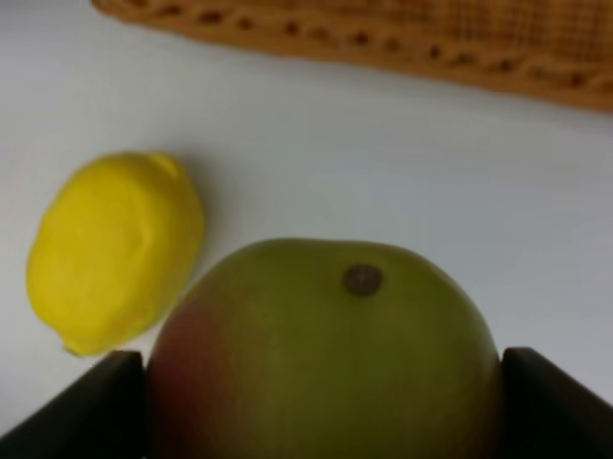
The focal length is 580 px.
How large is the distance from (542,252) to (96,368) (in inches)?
8.83

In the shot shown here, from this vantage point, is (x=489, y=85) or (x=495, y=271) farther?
(x=495, y=271)

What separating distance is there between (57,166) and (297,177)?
116mm

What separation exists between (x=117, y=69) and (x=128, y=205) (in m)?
0.093

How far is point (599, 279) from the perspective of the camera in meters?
0.274

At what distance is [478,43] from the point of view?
21.5cm

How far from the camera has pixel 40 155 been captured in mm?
283

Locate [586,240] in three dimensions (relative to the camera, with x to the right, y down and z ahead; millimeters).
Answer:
(132, 4, 274)

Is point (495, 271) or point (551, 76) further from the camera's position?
point (495, 271)

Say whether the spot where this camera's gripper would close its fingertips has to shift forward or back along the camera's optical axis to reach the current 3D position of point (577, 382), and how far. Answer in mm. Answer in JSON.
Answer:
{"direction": "back", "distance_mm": 19}

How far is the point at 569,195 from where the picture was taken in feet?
0.902

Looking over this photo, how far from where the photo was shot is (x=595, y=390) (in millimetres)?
96

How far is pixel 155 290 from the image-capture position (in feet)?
0.766

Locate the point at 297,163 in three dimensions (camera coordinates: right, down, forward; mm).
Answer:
(-4, -33, 280)

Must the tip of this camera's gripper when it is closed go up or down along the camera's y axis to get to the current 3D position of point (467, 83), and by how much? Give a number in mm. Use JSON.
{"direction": "up", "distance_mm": 85}

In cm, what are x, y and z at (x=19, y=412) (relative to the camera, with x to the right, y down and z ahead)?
(-4.5, 2.8, 9.2)

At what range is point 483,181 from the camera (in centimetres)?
27.6

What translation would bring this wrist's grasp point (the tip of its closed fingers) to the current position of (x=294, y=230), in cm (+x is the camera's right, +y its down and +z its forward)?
(-1.0, -3.1, 16.0)

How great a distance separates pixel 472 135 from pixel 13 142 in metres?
0.222

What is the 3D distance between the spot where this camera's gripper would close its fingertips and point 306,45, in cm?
13.3

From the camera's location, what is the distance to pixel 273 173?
0.280 metres

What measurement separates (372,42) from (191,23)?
0.214 ft

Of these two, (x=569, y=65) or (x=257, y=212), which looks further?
(x=257, y=212)

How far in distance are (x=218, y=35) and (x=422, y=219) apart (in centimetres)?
12.9

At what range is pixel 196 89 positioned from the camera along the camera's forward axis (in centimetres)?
28.1
